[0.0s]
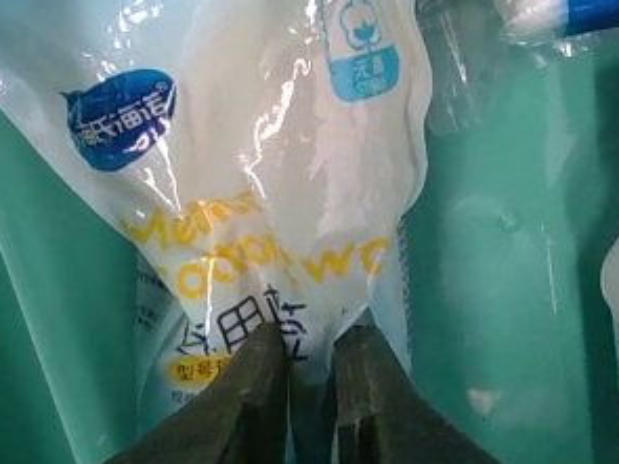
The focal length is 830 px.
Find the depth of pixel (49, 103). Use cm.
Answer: 13.3 cm
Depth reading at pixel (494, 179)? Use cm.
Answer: 15.9 cm
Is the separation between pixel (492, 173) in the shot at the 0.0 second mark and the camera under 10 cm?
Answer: no
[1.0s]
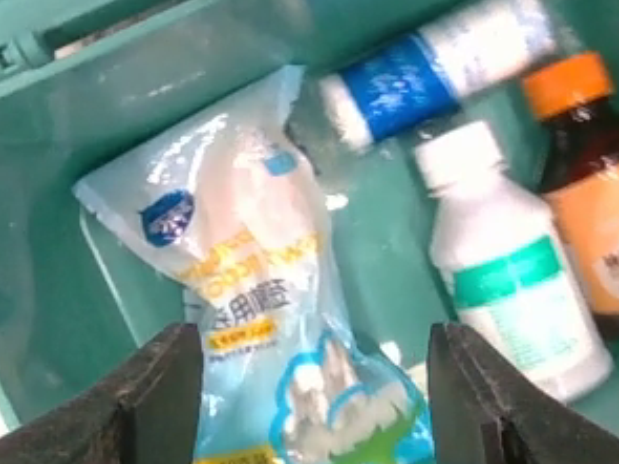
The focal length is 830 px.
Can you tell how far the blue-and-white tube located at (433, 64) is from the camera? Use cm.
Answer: 28.5 cm
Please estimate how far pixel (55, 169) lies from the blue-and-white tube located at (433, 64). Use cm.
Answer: 13.2 cm
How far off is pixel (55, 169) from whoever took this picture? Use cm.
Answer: 27.9 cm
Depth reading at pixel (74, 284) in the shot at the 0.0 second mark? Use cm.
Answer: 16.9 cm
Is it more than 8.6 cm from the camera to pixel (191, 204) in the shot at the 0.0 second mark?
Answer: yes
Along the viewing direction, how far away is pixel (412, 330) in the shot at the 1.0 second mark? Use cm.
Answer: 31.3 cm
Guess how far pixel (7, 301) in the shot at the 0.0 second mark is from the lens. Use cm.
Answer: 17.1 cm
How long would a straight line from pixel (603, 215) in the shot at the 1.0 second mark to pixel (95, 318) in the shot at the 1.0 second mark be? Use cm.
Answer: 18.0 cm
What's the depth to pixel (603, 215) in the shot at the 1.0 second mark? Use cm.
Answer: 27.3 cm
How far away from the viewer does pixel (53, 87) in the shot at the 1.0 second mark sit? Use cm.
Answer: 20.2 cm
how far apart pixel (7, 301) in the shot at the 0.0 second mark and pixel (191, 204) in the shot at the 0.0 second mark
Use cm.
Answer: 6.1 cm
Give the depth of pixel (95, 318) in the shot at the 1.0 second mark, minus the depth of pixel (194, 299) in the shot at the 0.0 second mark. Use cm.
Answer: 16.2 cm
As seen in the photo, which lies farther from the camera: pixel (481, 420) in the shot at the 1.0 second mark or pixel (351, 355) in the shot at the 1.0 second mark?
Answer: pixel (351, 355) in the shot at the 1.0 second mark
